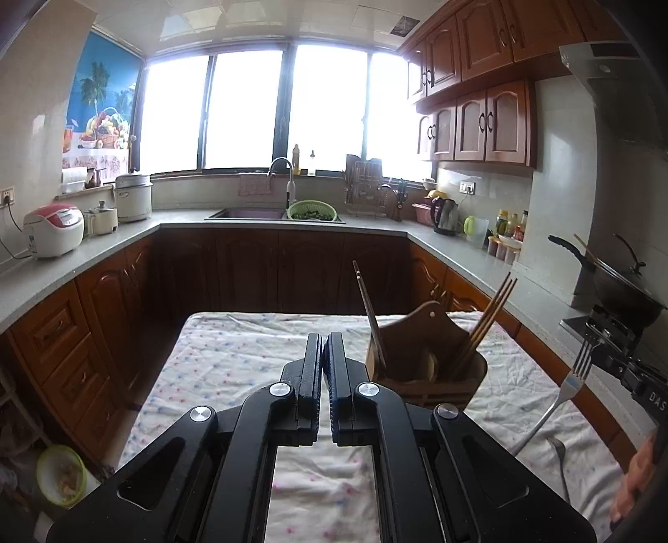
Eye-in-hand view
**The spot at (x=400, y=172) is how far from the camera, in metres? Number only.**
2.0

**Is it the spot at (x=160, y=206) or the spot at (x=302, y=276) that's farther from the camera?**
spot at (x=160, y=206)

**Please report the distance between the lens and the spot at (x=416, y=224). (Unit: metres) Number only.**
1.7

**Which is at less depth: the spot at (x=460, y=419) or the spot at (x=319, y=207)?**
spot at (x=460, y=419)

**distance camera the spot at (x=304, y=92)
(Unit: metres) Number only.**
1.7

